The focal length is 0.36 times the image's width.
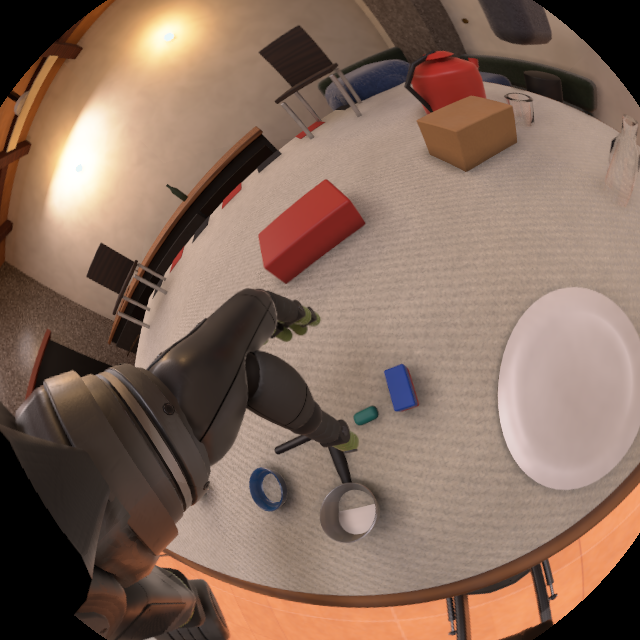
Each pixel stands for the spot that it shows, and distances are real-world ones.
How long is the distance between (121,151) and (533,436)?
3919 mm

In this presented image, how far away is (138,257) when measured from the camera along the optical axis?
2.878 metres

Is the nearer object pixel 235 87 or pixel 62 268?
pixel 235 87

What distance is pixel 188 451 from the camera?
52 millimetres

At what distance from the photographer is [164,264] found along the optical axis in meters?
2.128

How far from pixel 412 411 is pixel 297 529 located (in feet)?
0.976

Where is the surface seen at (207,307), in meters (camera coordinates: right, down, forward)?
(-0.409, -0.045, 0.774)

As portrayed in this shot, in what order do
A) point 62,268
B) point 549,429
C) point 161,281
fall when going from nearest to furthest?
point 549,429 → point 161,281 → point 62,268

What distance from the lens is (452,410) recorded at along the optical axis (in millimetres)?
257

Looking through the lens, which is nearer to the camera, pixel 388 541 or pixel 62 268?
pixel 388 541

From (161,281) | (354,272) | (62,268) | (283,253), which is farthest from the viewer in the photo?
(62,268)

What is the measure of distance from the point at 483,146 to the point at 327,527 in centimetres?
77.5

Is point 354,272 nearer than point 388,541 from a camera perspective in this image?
No

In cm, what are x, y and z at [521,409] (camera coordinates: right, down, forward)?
(25.3, 11.2, 19.7)

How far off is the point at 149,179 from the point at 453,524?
3793mm

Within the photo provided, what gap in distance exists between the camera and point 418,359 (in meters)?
0.313

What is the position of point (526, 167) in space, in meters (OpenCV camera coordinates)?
(0.451, -0.333, 0.280)

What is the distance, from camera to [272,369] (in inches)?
3.84

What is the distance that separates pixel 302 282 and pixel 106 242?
13.144 ft

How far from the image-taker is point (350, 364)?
1.228 feet

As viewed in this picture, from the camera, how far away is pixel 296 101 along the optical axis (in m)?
1.977

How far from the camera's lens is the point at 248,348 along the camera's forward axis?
0.323ft

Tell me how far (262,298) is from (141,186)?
360.1cm
